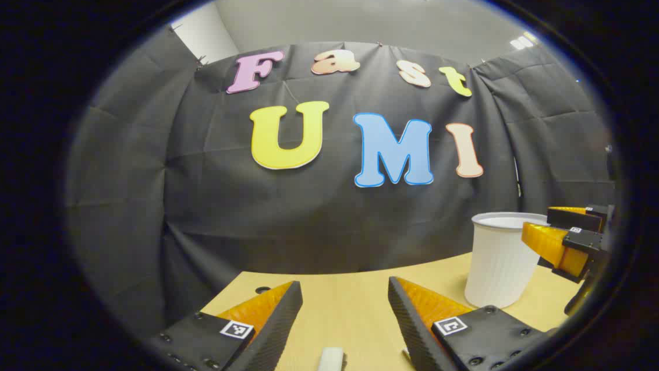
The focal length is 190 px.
Out of the surface at <456, 130> and the wooden desktop at <347, 309>, the one further from the camera is the surface at <456, 130>.
The camera is separated from the surface at <322, 243> by 67.8 centimeters.
The surface at <469, 288> is at a depth of 32.7 centimeters.
